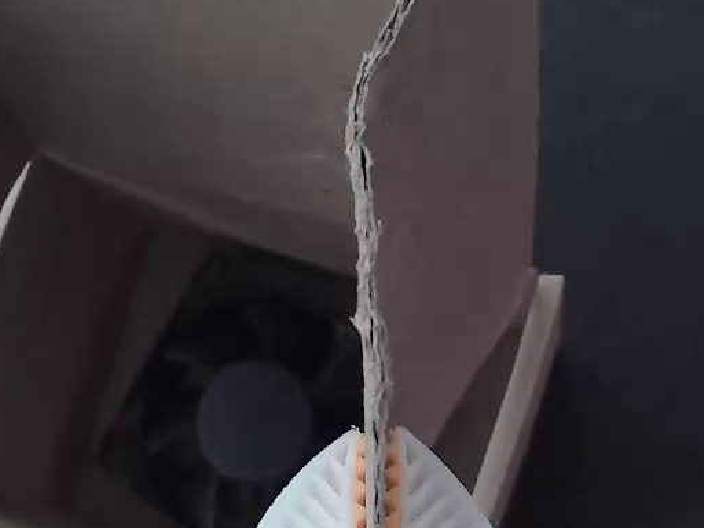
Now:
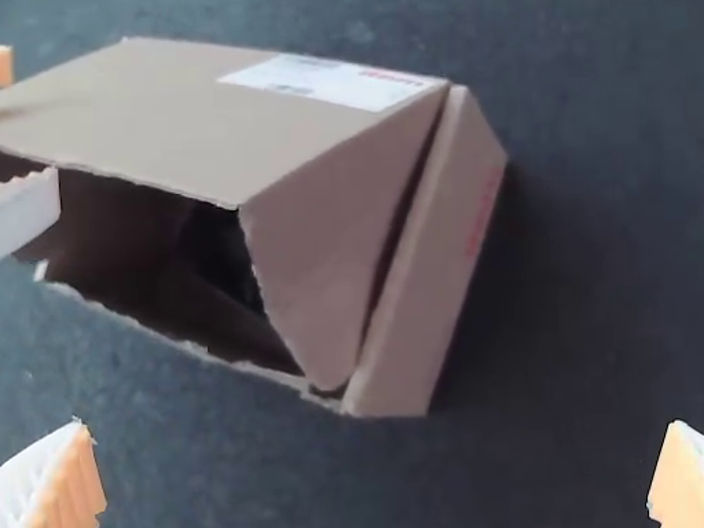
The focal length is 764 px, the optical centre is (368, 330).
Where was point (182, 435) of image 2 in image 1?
out of view
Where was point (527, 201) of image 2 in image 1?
[582, 416]
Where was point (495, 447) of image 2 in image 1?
out of view
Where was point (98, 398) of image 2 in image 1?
out of view
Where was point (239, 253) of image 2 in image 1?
[191, 459]
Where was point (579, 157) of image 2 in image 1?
[652, 359]
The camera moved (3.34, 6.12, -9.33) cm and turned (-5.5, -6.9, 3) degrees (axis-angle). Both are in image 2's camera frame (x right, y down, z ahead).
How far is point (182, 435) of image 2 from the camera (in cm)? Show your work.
Match in image 1: out of view, so can't triangulate
Depth by eye ≈ 39.1 cm
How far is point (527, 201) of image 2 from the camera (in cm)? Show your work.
Match in image 1: (582, 416)
Lens distortion: too large to triangulate
Depth by eye ≈ 34.2 cm
